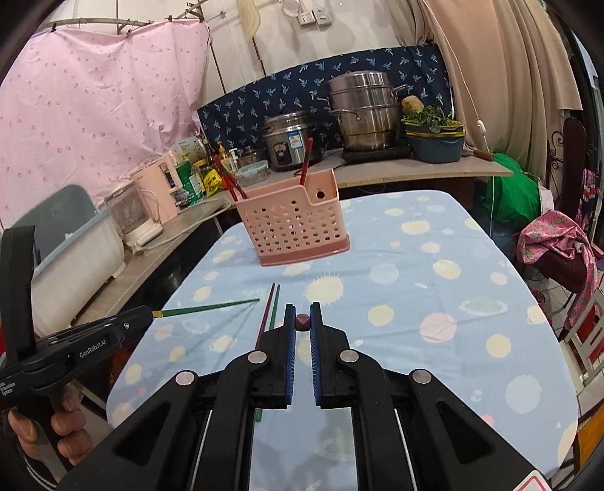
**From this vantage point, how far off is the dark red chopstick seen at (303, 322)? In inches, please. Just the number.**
4.6

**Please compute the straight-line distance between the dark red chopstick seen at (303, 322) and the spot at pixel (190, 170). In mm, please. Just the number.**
1016

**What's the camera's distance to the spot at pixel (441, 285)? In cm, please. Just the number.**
29.5

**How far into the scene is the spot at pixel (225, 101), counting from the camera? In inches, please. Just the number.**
43.8

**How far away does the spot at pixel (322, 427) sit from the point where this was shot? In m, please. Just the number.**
0.188

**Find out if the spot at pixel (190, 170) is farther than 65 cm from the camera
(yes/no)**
yes

